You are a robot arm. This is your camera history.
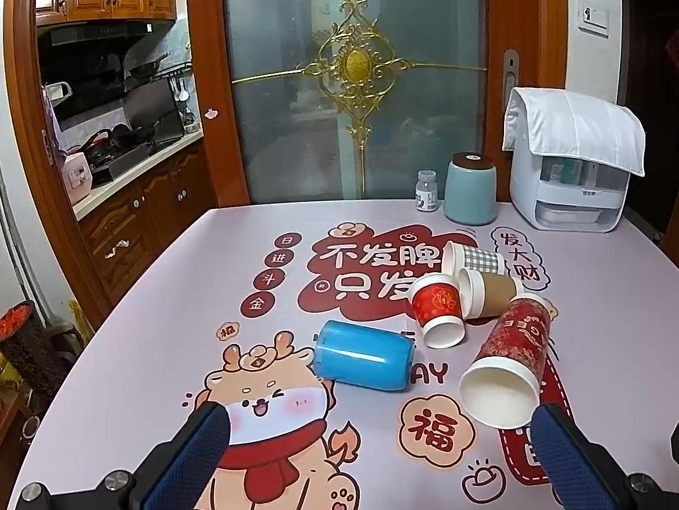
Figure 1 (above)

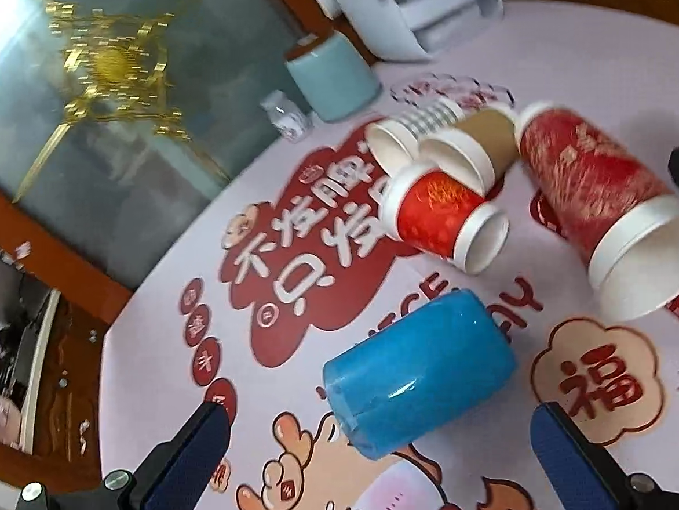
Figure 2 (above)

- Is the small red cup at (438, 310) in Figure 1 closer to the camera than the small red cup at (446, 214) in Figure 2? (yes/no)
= no
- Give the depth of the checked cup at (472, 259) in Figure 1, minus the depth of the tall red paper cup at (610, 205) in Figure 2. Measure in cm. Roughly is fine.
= 36
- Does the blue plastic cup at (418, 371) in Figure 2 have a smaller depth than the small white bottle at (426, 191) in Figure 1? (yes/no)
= yes
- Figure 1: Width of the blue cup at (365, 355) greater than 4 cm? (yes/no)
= yes
